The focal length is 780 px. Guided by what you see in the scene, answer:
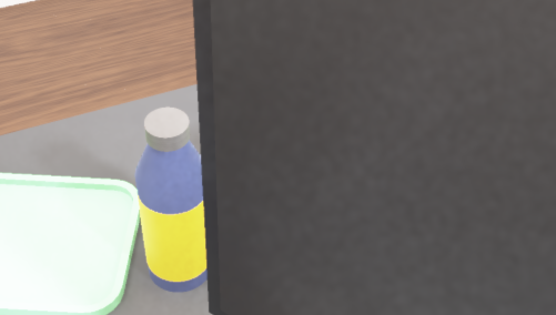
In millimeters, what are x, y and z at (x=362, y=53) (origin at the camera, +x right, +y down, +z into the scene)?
(28, -35, 258)

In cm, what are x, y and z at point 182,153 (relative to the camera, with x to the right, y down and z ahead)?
(-6.5, -0.3, 52.9)

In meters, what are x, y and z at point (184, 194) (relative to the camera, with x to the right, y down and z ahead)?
(-0.065, 0.026, 0.540)

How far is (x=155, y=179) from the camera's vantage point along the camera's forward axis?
1.750 ft

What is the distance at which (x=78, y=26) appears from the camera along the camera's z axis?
74.75 inches

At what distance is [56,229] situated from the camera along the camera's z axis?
65.6 cm

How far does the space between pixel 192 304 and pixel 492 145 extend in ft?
1.329

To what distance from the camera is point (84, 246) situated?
644 mm

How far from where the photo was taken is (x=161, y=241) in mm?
574

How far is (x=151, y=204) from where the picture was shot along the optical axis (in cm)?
54.7

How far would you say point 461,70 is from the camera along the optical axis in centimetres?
23.9

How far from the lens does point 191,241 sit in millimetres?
578

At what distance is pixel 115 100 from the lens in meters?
1.715

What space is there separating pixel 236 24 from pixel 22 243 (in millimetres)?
426
